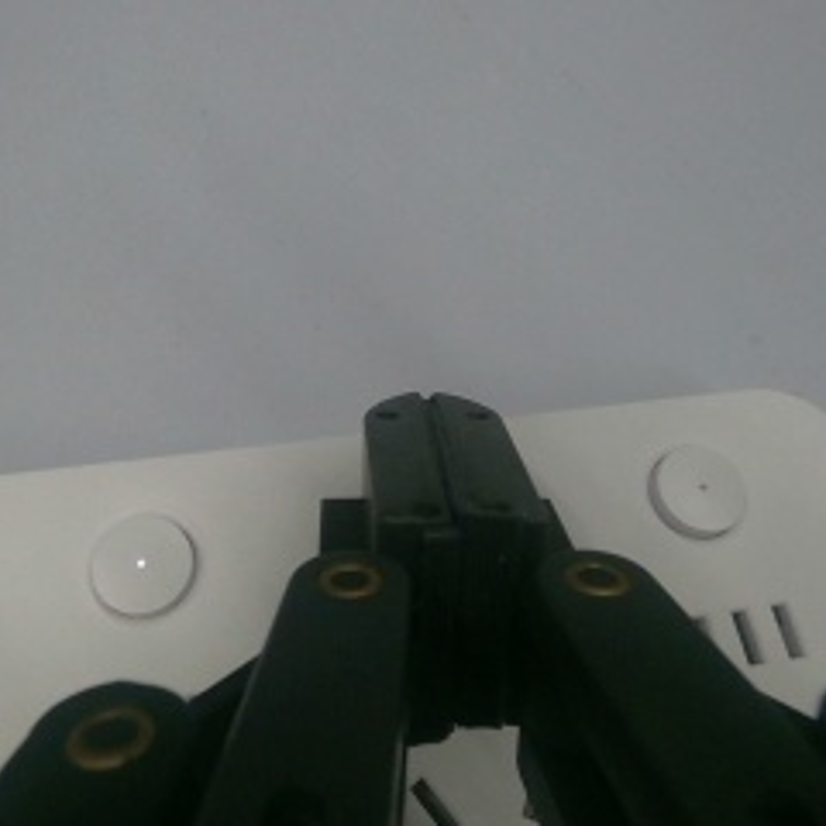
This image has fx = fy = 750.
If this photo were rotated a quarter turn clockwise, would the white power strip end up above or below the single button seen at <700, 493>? above
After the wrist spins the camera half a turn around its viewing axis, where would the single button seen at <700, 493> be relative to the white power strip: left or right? left
